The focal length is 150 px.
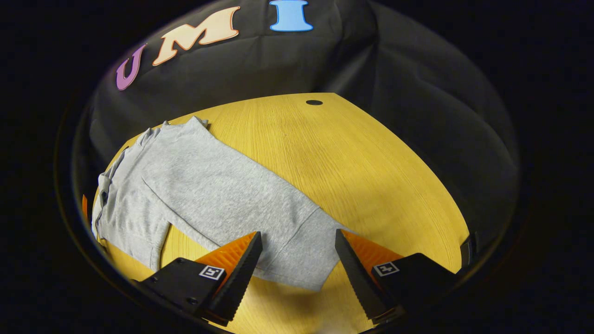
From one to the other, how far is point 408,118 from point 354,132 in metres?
0.421

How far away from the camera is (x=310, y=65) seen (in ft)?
1.592

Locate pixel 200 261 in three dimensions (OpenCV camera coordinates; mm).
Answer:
(-69, 74, 69)

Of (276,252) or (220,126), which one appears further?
(220,126)

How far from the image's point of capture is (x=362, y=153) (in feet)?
0.874

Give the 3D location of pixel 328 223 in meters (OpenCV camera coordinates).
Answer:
(0.037, 0.069, 0.162)

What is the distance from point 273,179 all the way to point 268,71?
0.554m

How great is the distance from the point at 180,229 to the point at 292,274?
161mm

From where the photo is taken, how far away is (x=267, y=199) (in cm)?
18.5

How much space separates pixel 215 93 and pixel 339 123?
0.530 m

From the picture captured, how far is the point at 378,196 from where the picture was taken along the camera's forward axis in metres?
0.193

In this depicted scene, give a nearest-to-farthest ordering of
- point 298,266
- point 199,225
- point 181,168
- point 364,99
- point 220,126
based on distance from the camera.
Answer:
point 298,266 → point 199,225 → point 181,168 → point 220,126 → point 364,99

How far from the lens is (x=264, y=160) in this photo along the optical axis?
0.256 metres

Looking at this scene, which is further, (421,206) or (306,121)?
(306,121)

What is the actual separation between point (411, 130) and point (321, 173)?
58.0 centimetres

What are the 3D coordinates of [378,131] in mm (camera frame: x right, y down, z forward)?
(215, -118, 338)

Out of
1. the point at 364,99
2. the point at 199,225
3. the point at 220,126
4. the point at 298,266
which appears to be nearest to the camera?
the point at 298,266

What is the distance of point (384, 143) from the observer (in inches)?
11.67

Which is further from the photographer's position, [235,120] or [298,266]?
[235,120]

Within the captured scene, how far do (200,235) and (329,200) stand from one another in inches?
7.02

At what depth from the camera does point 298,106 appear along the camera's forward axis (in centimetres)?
45.0

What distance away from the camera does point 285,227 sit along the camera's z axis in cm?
15.8

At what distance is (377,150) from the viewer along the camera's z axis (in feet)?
0.908
